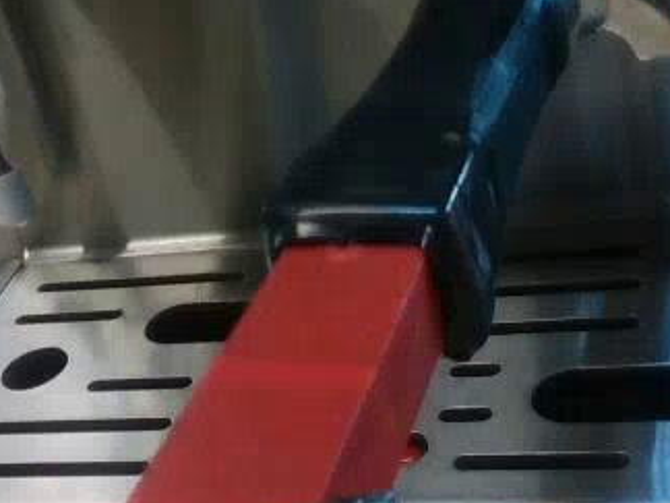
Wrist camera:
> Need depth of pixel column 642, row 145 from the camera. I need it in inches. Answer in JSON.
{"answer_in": 12.8}
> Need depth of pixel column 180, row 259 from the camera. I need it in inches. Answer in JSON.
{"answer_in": 14.6}
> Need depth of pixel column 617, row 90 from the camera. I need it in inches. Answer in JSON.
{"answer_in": 12.6}
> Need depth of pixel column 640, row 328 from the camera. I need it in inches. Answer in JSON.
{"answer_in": 11.5}
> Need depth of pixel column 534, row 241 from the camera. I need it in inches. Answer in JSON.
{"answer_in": 13.2}
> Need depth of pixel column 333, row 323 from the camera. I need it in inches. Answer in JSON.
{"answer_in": 5.6}
